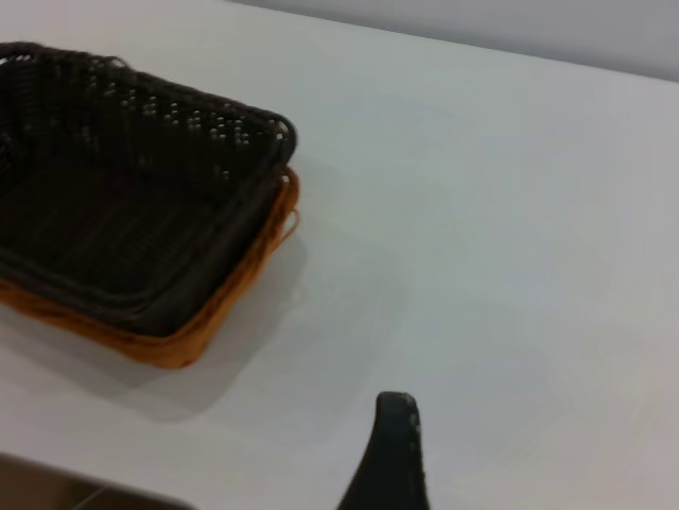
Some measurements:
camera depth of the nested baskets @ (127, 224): 564 millimeters
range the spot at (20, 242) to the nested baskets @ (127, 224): 88 millimeters
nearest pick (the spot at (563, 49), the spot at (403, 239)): the spot at (403, 239)
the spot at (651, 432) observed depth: 488 millimeters
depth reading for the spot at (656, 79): 728 millimeters
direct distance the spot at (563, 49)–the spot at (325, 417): 539 millimeters
